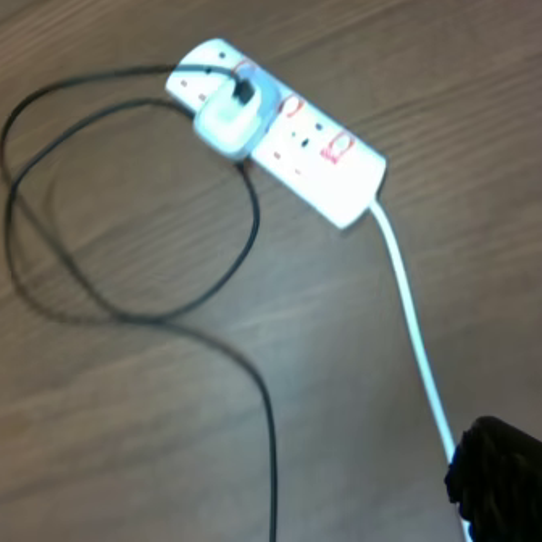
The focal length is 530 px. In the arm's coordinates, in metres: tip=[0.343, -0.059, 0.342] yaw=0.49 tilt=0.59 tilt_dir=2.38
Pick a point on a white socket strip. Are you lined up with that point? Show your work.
White socket strip: at (308, 152)
Going straight down, the gripper lands at: (301, 343)
Gap right in the picture ~ 0.010 m
Gap up in the picture ~ 0.157 m
Picture right, in the arm's axes = (cos(yaw), sin(yaw)) = (cos(0.49), sin(0.49)) = (0.882, 0.471)
Picture up, in the arm's axes = (-sin(yaw), cos(yaw)) = (-0.471, 0.882)
Move = gap right * picture right + gap up * picture up = 0.010 * (0.882, 0.471) + 0.157 * (-0.471, 0.882) = (-0.065, 0.143) m
New position = tip + move = (0.343, -0.059) + (-0.065, 0.143) = (0.278, 0.084) m
Length of the move = sqrt((-0.065)**2 + 0.143**2) = 0.157 m
Lined up (within 0.02 m)? 0.157 >= 0.02, so no
